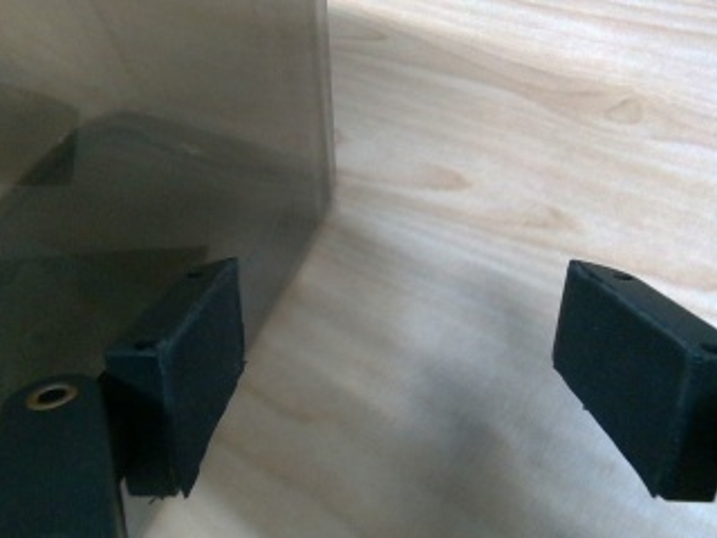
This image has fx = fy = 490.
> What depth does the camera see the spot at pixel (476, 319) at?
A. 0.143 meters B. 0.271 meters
A
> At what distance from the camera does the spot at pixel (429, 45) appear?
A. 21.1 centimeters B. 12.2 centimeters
A
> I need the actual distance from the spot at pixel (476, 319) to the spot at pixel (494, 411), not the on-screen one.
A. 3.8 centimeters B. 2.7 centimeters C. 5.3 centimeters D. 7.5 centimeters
B
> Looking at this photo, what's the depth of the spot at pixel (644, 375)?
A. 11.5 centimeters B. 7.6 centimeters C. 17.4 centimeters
B
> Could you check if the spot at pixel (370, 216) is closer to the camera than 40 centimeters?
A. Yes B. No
A
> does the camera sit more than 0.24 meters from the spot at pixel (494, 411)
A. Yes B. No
B
